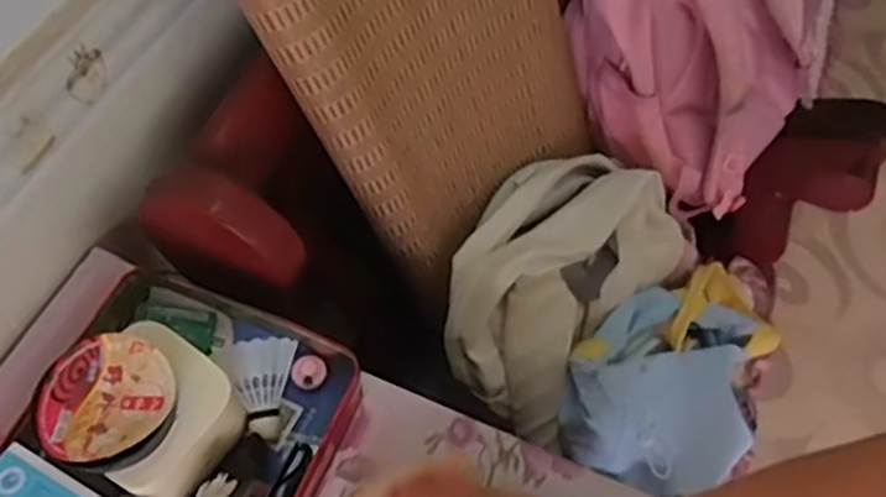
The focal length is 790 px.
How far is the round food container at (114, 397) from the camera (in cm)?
54.7
